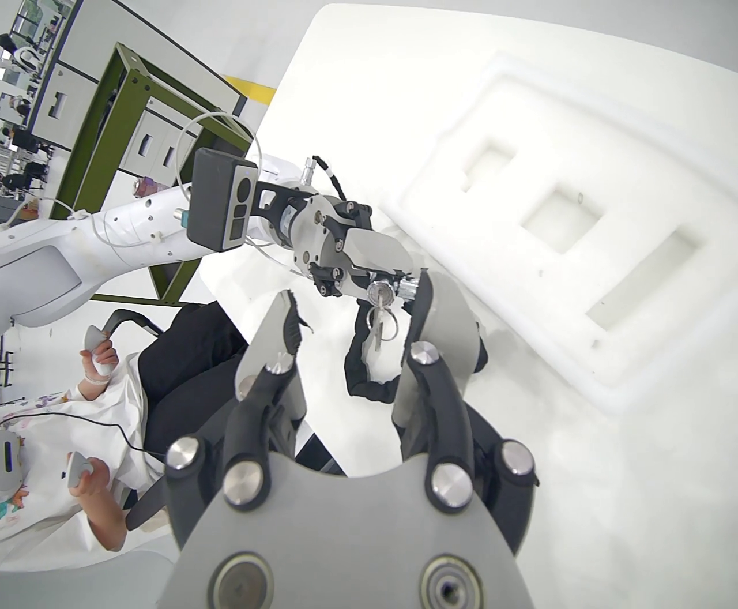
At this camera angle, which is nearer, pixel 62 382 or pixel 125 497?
pixel 125 497

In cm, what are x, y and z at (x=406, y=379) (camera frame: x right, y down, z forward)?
(1.5, 2.6, 8.4)

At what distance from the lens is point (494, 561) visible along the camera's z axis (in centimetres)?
4.6

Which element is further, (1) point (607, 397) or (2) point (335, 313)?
(2) point (335, 313)

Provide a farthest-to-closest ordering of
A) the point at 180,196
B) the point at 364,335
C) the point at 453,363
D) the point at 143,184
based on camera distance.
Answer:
the point at 143,184, the point at 364,335, the point at 180,196, the point at 453,363

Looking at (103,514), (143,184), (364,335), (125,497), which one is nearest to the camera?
(364,335)

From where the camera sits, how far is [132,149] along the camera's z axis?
4.485 ft

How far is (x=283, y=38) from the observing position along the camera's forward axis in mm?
1484

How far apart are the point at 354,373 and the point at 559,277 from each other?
9.96 inches

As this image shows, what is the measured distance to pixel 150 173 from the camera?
1.475 metres

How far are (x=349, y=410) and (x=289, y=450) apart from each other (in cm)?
33.2

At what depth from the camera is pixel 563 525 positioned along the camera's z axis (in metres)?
0.245

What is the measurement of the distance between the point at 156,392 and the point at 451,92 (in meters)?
0.924

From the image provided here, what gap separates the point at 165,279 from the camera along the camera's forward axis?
100.9cm

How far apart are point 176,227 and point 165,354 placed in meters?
0.585

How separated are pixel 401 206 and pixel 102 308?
354.3 centimetres

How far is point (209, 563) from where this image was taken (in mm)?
47

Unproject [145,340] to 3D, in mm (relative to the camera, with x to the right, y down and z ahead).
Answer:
(-1600, 348, 2055)

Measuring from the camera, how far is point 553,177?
245 millimetres

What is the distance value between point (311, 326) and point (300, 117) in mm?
362

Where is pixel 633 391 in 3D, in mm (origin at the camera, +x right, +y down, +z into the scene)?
(217, 75, 196)

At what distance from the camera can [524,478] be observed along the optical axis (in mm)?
61

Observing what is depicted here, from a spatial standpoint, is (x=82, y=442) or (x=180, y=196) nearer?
(x=180, y=196)
